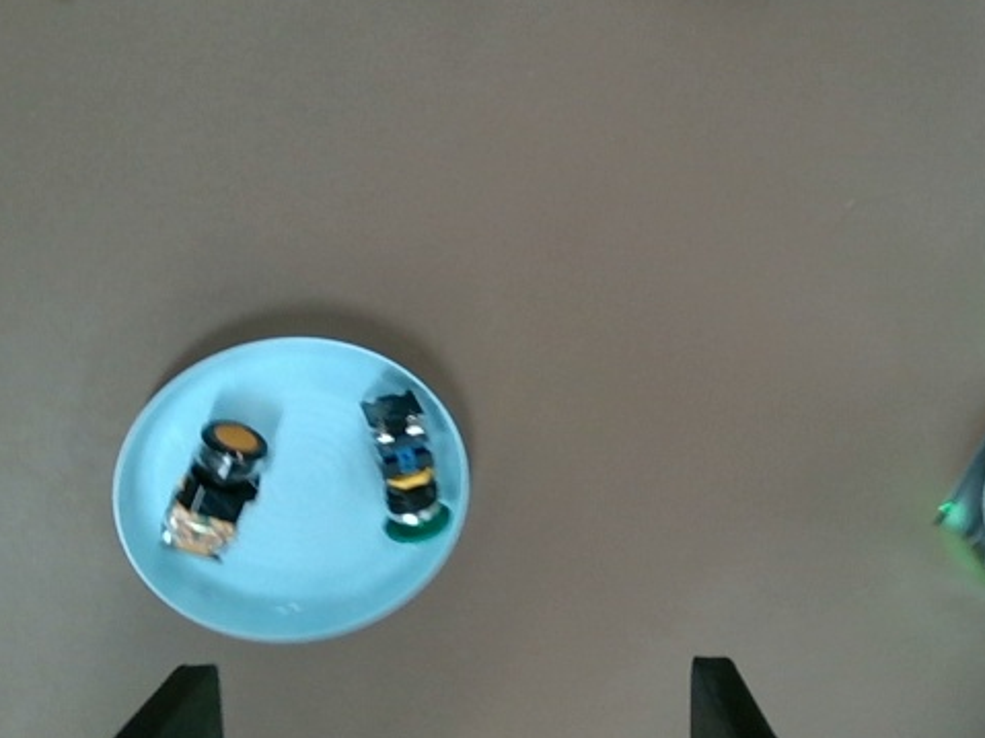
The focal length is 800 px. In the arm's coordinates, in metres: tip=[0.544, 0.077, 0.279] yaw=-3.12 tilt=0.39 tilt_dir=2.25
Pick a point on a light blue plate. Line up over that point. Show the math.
Light blue plate: pixel (311, 572)
Spot straight below the gripper: (358, 295)
Gap right in the image ≈ -0.043 m
Gap up in the image ≈ -0.162 m
Image right, in the arm's axes = (cos(yaw), sin(yaw)) = (cos(-3.12), sin(-3.12)) = (-1.000, -0.022)
Image up, in the arm's axes = (-sin(yaw), cos(yaw)) = (0.022, -1.000)
Move = gap right × image right + gap up × image up = -0.043 × (-1.000, -0.022) + (-0.162) × (0.022, -1.000) = (0.039, 0.163) m
New position = tip + move = (0.544, 0.077) + (0.039, 0.163) = (0.583, 0.240) m
Length of the move = √(0.039² + 0.163²) = 0.168 m
Lined up before the move (within 0.02 m)? 0.168 ≥ 0.02, so no
